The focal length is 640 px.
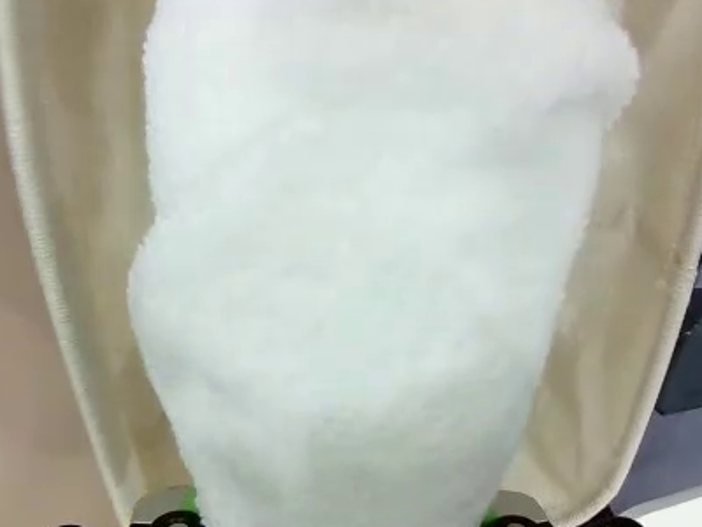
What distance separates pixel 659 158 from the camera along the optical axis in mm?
224

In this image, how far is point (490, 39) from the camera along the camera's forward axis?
0.071 metres

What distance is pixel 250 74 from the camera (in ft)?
0.244

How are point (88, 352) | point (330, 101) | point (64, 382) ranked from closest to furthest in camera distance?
point (330, 101), point (88, 352), point (64, 382)

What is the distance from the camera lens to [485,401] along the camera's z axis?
0.088 meters

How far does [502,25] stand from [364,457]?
5.9cm

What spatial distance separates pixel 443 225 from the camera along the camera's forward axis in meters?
0.078

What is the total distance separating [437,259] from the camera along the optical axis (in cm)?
7.9

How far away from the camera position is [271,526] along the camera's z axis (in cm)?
9.3

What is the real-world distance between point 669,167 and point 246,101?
19.4 cm

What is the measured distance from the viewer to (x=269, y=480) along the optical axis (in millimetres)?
90

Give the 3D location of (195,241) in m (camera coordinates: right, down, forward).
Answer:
(-0.020, -0.003, 0.082)

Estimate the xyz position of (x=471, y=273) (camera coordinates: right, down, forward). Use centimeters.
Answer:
(1.5, 0.1, 8.0)

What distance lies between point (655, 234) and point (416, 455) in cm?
18.6

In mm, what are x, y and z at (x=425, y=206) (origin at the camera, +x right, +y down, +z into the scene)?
(9, -7, 77)

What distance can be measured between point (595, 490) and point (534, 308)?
9.17 inches

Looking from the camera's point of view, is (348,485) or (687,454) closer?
(348,485)

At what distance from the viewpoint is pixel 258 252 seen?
8.0 cm

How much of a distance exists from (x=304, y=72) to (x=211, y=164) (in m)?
0.017

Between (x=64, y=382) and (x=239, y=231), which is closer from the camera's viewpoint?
(x=239, y=231)

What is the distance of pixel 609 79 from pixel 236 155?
0.050 metres

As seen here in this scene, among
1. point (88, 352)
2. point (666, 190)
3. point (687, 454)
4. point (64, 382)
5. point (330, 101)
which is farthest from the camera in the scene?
point (687, 454)

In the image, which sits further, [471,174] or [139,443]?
[139,443]
